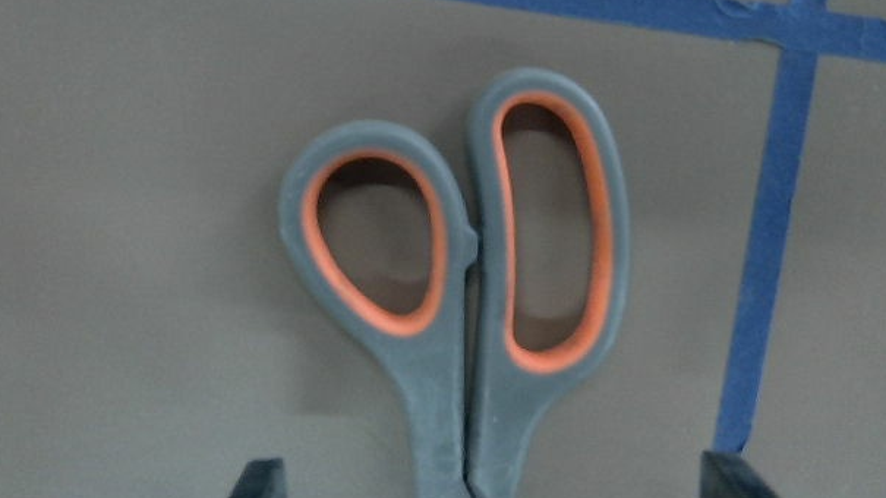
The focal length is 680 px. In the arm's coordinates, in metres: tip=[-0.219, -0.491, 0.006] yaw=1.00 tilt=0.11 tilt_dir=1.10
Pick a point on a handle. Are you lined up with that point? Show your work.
Handle: pixel (520, 380)
Going straight down, the gripper lands at: (483, 460)
Error right in the image ≈ 0.010 m
Error up in the image ≈ 0.020 m
Image right, in the arm's axes = (cos(yaw), sin(yaw)) = (cos(1.00), sin(1.00)) = (0.540, 0.841)
Image up, in the arm's axes = (-sin(yaw), cos(yaw)) = (-0.841, 0.540)
Move = error right × image right + error up × image up = 0.010 × (0.540, 0.841) + 0.020 × (-0.841, 0.540) = (-0.011, 0.019) m
Target = tip + move = (-0.219, -0.491) + (-0.011, 0.019) = (-0.230, -0.472) m
Distance to move = √((-0.011)² + 0.019²) = 0.022 m
Lined up (within 0.02 m)? 0.022 ≥ 0.02, so no
